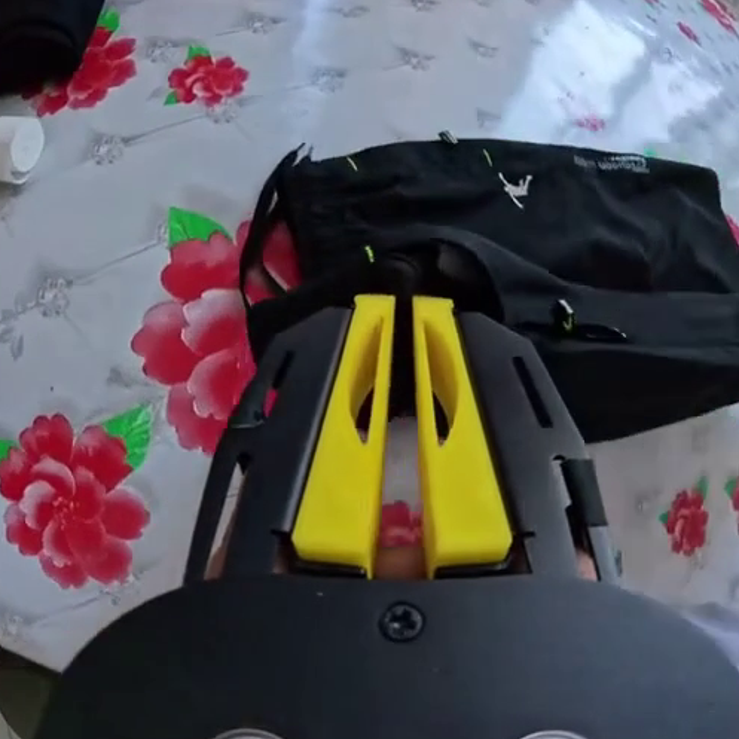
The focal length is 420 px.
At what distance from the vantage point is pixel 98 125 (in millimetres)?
298

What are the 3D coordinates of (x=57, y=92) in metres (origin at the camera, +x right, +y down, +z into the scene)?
(-0.325, -0.256, 0.291)

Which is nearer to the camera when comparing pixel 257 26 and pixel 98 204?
pixel 98 204

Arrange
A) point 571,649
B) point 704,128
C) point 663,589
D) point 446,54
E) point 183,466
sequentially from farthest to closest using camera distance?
point 704,128
point 446,54
point 663,589
point 183,466
point 571,649

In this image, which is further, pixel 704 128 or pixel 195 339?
pixel 704 128

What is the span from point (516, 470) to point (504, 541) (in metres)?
0.014

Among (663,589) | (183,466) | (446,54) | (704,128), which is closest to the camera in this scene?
(183,466)

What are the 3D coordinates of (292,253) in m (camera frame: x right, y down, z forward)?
(-0.062, -0.090, 0.318)

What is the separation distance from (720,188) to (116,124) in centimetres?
83.6

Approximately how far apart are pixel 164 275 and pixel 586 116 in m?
0.529

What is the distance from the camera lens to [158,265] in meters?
0.296

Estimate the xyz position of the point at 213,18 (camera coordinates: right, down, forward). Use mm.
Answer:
(-186, -375, 338)

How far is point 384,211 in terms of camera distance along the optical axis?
0.324m

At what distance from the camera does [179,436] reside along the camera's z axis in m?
0.285

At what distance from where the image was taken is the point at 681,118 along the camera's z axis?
0.492 meters

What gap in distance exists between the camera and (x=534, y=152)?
1.227 ft

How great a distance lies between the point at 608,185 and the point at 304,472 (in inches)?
18.39

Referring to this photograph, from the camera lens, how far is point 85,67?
0.300 metres

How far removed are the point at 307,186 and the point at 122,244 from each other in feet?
0.519

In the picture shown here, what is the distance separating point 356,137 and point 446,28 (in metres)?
0.243

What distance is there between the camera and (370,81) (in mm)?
365

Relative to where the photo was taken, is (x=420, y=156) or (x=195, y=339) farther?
(x=420, y=156)

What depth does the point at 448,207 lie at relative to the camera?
0.339 meters
